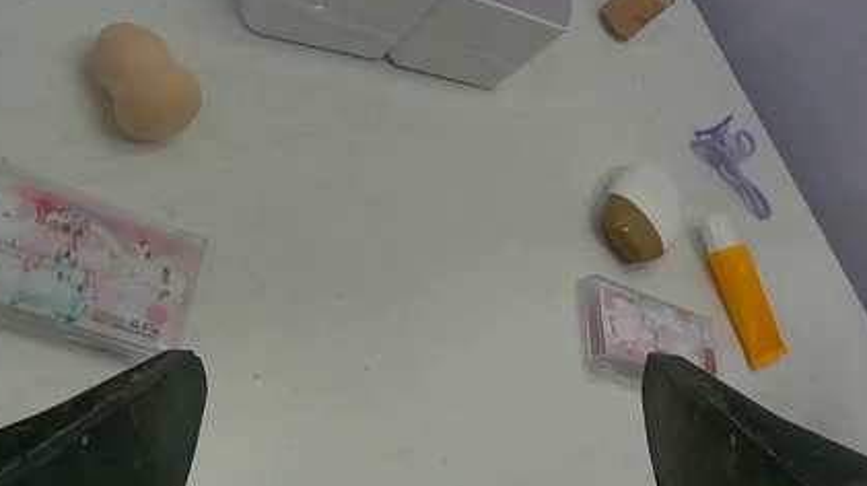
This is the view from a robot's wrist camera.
If you had to nudge the beige egg sponge near (155, 91) into the gripper's reach, which direction, right or left, in the camera frame would you nudge it?
Right

Which side of the image is free of the beige egg sponge near (155, 91), left or right?
Right

